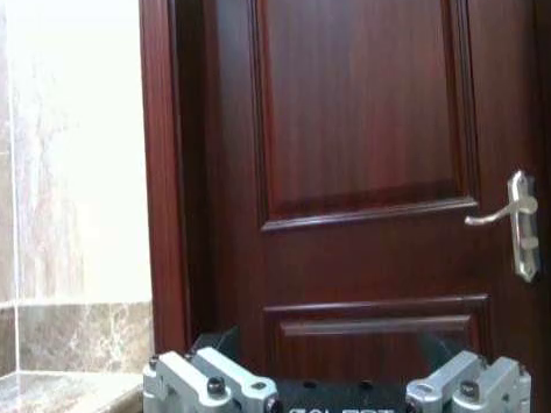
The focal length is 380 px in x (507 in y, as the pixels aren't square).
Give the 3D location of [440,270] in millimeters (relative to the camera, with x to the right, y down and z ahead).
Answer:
(315, 92, 693)

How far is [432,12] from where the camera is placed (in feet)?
2.323

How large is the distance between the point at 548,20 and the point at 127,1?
839mm

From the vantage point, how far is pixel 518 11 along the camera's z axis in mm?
647

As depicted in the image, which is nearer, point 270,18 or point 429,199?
point 429,199

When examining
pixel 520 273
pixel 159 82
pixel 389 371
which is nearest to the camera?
pixel 520 273

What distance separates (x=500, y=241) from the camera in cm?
65.3

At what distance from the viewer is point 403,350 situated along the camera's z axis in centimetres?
71.8

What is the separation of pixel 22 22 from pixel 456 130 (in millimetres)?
1003

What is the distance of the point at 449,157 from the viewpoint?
69.1cm

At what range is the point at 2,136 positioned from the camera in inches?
37.17

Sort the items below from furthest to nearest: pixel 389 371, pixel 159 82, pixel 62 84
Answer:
pixel 62 84, pixel 159 82, pixel 389 371

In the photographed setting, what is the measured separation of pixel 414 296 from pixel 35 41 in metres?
0.962

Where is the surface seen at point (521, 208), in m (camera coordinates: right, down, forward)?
(0.424, 0.003, 0.615)

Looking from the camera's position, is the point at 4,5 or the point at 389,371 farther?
the point at 4,5

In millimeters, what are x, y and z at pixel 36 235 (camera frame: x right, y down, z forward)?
(-553, 51, 928)

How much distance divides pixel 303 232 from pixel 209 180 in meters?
0.238

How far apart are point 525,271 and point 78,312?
3.017 ft

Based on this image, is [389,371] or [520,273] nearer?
[520,273]

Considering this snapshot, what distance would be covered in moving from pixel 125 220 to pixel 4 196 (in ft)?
1.034

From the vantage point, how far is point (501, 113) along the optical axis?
656 mm

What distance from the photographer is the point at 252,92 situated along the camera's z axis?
84.7cm

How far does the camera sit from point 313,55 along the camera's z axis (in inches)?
31.45
